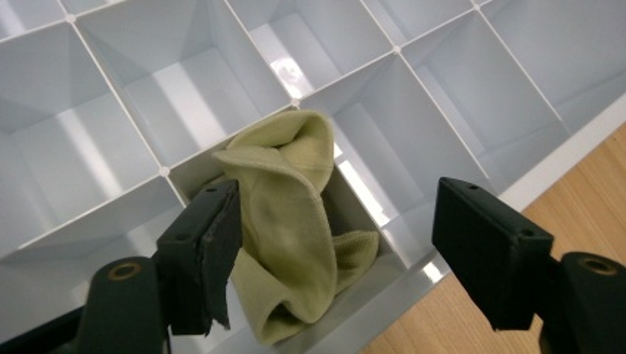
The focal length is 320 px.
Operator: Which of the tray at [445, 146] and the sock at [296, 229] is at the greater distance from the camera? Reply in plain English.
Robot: That would be the tray.
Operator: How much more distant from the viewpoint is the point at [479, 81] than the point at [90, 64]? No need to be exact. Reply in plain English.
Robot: Around 4 cm, I think.
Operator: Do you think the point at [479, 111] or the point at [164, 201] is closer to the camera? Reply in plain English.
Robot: The point at [164, 201] sits closer.
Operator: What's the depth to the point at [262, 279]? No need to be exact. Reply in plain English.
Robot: 11 cm.
